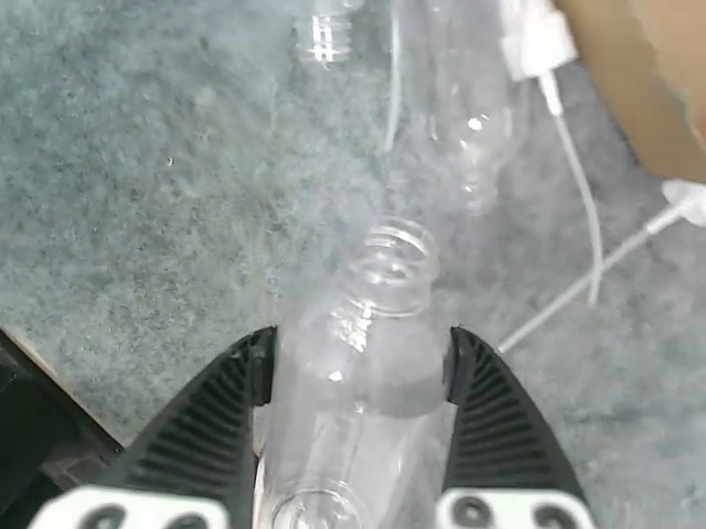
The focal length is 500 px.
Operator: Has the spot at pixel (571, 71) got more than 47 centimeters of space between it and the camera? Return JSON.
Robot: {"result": false}
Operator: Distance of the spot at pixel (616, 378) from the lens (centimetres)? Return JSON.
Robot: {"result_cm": 24.8}
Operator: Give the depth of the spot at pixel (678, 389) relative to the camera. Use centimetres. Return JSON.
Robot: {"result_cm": 25.2}
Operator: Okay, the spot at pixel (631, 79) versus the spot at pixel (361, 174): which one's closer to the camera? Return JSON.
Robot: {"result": "spot at pixel (631, 79)"}
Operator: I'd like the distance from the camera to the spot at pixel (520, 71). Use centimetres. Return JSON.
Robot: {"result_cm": 19.3}
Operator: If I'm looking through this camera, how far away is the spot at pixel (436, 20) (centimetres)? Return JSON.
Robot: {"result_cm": 19.3}
